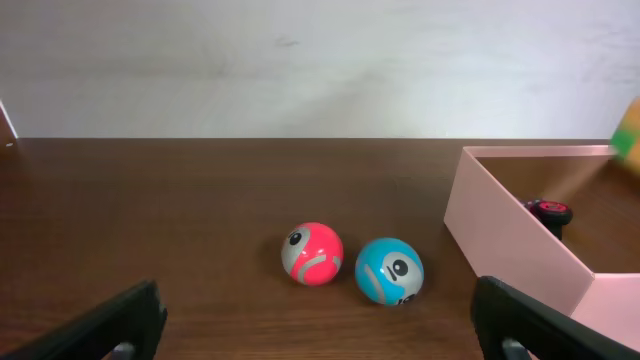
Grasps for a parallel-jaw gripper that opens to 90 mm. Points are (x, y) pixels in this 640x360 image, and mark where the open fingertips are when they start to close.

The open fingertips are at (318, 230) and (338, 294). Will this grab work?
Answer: Yes

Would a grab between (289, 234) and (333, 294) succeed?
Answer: Yes

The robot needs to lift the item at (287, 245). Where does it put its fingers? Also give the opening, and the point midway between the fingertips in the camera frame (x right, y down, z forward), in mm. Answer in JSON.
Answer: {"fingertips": [[267, 267], [354, 251]], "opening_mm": 85, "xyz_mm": [-8, 74, 306]}

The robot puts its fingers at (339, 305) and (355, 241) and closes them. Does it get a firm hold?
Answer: No

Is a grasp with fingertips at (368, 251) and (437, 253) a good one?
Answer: No

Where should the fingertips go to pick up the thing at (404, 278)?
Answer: [[348, 279], [426, 283]]

